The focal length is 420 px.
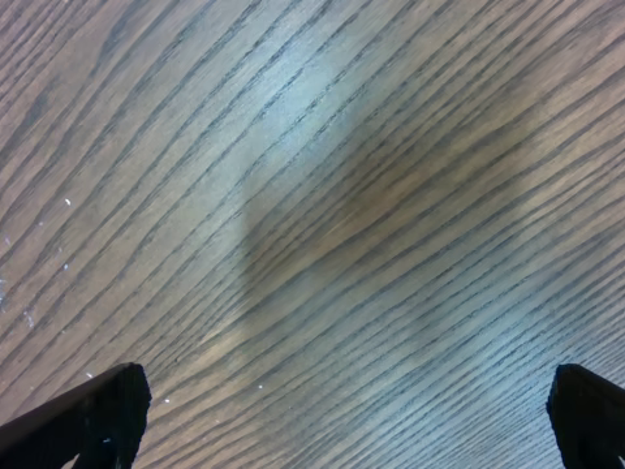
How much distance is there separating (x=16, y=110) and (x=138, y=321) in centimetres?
10.1

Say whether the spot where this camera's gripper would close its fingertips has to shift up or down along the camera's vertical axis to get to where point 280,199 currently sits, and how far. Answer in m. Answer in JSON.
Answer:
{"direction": "up", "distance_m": 0.049}

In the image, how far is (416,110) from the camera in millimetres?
163

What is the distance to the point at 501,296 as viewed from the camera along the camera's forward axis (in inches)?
6.97

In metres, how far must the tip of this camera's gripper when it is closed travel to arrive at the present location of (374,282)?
0.090

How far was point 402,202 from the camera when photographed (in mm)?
172

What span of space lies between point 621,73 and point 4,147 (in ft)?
0.822

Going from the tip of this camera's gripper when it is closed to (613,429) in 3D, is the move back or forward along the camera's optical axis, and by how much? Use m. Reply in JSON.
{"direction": "back", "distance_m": 0.027}

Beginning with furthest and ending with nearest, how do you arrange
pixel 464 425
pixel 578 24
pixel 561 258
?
pixel 464 425 → pixel 561 258 → pixel 578 24

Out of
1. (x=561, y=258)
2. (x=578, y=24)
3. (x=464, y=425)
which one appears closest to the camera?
(x=578, y=24)

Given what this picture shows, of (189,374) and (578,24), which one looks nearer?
(578,24)

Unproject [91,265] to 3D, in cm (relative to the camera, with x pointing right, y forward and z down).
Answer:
(-9.7, 19.4, 1.4)

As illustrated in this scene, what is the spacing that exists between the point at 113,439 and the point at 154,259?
11.1 centimetres

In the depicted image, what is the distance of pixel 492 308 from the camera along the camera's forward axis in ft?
0.585

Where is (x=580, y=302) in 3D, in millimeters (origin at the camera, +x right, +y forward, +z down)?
(116, 174, 30)

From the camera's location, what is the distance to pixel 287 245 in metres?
0.182

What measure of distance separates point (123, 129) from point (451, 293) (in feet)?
0.504

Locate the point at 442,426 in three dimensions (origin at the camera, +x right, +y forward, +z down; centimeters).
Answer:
(6.1, 19.4, 9.0)

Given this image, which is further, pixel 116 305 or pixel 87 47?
pixel 116 305

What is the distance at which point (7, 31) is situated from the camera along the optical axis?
0.174 metres

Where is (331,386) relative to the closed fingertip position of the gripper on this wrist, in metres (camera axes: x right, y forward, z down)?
(0.002, 0.101, 0.036)

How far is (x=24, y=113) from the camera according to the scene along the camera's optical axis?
0.593ft

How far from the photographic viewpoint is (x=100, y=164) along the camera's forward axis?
18.2 cm

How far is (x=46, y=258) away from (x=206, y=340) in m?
0.080

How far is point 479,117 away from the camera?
0.529 feet

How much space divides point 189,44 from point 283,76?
3.8 centimetres
